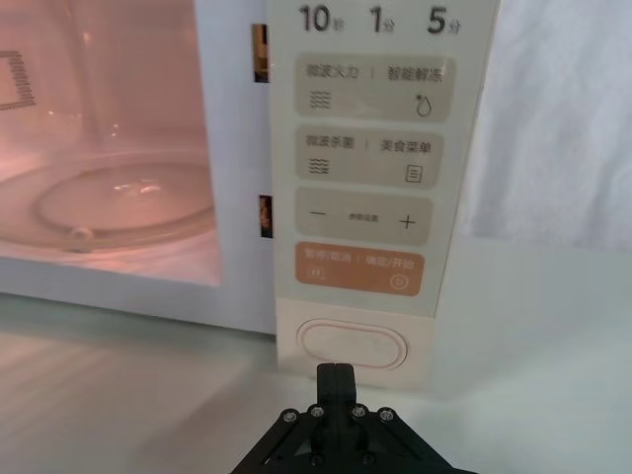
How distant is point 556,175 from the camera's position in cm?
44.5

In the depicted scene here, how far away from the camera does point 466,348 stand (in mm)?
268

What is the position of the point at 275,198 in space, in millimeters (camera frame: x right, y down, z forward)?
(-20, -20, 174)

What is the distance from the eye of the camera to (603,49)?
1.258 ft

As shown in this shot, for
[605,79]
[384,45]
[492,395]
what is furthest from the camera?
[605,79]

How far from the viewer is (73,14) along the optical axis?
43.9cm

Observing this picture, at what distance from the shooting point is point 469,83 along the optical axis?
13.9cm

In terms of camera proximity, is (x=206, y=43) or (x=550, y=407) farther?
(x=550, y=407)

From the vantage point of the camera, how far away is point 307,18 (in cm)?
13.9

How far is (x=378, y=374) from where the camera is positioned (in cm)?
21.2

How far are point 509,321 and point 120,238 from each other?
11.69 inches

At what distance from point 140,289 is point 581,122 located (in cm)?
46.1

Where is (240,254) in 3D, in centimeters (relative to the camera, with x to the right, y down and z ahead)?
(-4.2, 0.6, 20.8)

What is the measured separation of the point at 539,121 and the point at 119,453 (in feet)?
1.56

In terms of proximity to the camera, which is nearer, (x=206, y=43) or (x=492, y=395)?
(x=206, y=43)

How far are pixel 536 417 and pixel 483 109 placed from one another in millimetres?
326

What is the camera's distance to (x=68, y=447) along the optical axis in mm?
192

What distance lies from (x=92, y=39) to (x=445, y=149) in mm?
487

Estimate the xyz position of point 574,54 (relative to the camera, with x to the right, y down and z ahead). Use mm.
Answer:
(257, -190, 389)

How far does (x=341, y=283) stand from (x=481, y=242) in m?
0.29

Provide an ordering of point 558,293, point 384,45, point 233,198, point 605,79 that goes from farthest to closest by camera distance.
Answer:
point 605,79 → point 558,293 → point 233,198 → point 384,45

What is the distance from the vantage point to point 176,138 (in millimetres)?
504
